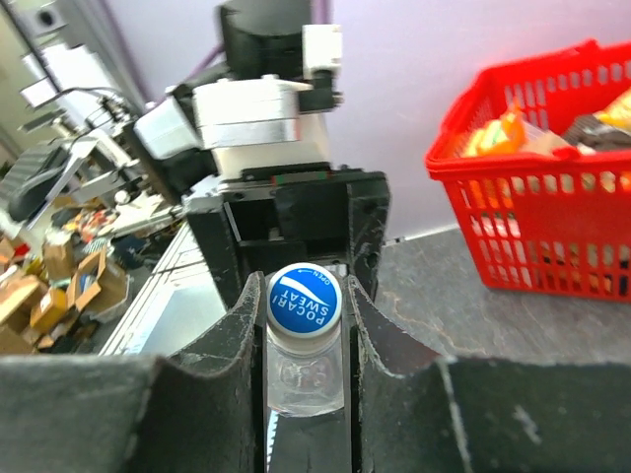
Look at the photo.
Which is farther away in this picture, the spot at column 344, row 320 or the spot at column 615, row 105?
the spot at column 615, row 105
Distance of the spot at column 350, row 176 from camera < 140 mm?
nope
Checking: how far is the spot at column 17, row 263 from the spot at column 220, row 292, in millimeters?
3689 mm
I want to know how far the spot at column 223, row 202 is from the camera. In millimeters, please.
202 mm
